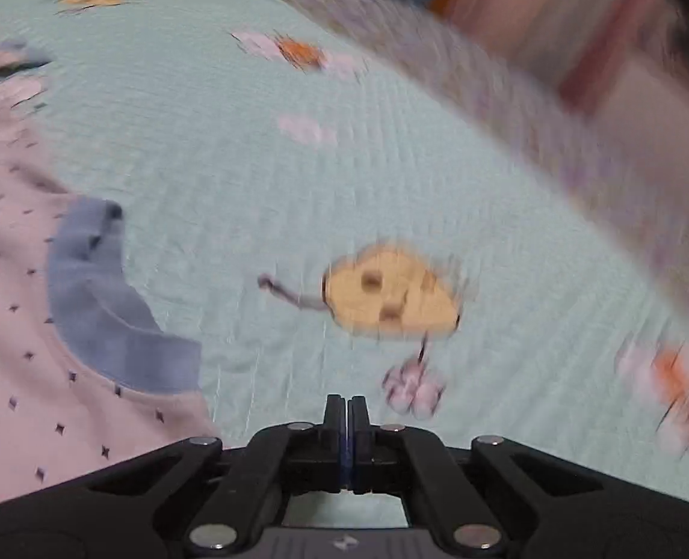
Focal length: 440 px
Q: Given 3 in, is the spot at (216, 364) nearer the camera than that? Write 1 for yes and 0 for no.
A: 0
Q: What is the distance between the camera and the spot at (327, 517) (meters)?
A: Depth: 0.153 m.
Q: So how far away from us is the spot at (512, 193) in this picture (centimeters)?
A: Its depth is about 44.1 cm.
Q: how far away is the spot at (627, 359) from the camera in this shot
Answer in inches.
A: Roughly 12.4 in.
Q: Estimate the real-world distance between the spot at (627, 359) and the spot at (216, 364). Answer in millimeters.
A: It's about 319 mm.
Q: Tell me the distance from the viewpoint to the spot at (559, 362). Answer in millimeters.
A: Approximately 276 mm.
